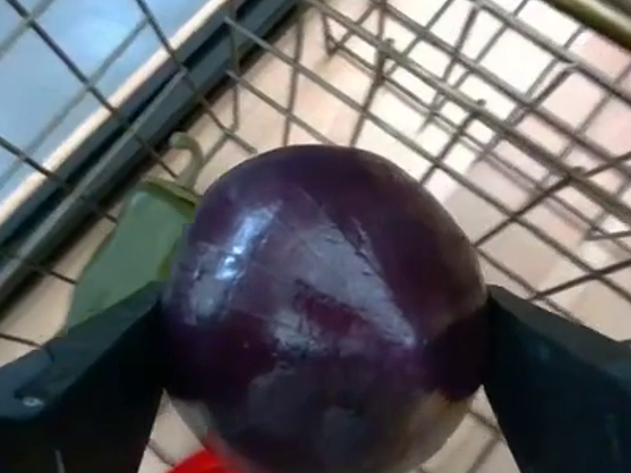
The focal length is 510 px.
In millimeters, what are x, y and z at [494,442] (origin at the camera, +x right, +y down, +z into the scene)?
(64, 75, 193)

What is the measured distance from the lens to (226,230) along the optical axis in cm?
8.8

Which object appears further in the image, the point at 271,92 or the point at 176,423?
the point at 271,92

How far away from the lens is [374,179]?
0.092 meters

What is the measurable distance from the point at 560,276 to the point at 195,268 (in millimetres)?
165

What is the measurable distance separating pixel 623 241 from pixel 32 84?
255mm

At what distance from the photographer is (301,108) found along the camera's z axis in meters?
0.218

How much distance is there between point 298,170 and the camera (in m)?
0.092

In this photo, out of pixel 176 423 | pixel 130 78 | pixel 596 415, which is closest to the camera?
pixel 596 415

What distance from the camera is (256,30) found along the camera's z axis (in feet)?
0.671

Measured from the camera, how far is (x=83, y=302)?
0.169 metres

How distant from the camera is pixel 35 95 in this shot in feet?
0.700

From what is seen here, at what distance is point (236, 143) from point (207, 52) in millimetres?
38

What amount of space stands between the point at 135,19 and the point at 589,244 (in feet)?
0.699

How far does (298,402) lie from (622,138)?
0.649 ft

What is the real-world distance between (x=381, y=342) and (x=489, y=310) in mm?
28

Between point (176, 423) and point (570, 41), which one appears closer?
point (176, 423)

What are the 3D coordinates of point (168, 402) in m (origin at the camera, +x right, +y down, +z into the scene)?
(-0.057, 0.064, 0.194)

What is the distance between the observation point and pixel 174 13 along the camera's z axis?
0.219 metres

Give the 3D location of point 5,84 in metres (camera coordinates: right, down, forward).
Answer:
(-0.138, -0.067, 0.214)

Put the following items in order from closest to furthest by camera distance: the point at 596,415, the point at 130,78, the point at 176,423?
the point at 596,415, the point at 176,423, the point at 130,78

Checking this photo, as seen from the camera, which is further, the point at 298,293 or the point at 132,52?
the point at 132,52

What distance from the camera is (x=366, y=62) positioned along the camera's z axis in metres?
0.220
